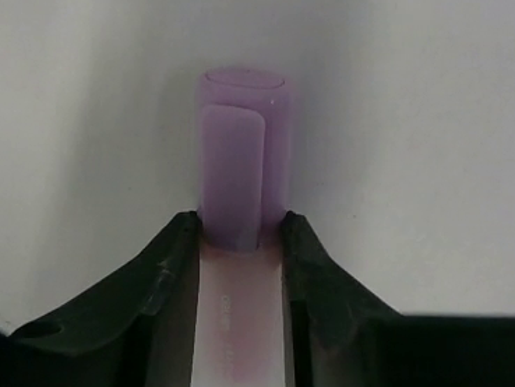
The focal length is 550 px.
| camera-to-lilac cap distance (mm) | 134 |
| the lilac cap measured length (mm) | 48 |
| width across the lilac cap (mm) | 23 |
